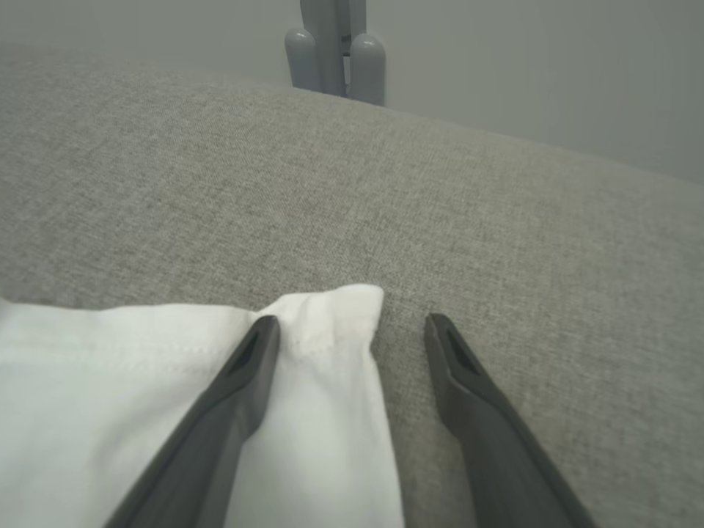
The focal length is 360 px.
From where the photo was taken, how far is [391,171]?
14.0cm

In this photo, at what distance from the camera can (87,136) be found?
166 millimetres

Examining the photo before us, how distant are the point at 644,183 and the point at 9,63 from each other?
13.22 inches

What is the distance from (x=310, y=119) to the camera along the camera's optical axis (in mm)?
163

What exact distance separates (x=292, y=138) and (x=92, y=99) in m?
0.114

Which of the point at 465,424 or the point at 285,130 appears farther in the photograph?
the point at 285,130

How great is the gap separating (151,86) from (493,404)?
21.1cm

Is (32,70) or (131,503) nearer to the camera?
(131,503)

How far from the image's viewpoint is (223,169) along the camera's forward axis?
0.145 m

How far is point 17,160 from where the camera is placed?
15.9cm

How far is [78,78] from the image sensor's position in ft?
0.645

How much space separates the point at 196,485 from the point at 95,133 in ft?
0.570

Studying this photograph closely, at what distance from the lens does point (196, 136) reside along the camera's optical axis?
6.32 inches

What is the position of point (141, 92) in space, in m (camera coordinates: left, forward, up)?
(0.106, 0.184, 0.086)

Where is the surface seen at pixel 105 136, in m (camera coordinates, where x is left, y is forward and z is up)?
(0.112, 0.165, 0.058)

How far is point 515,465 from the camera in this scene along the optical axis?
5.9cm

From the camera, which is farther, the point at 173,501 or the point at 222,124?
the point at 222,124

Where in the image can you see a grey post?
[336,58]
